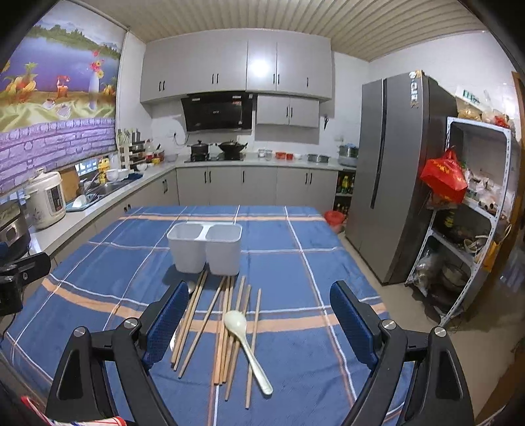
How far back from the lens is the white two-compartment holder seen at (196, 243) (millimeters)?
approximately 388 mm
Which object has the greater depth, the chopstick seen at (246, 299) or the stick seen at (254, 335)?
the chopstick
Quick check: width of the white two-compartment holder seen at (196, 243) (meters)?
approximately 0.104 m
